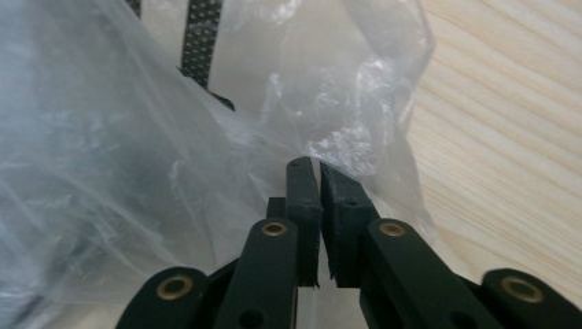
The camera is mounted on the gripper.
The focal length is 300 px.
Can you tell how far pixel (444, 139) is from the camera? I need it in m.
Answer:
0.125
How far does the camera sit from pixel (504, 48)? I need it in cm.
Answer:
13.1
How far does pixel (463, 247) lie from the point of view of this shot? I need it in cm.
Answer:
12.0
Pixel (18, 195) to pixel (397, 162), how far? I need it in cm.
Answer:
13.3
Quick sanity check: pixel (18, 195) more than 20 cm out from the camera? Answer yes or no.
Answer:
No.
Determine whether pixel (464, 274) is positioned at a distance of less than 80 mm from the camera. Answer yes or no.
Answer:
No.
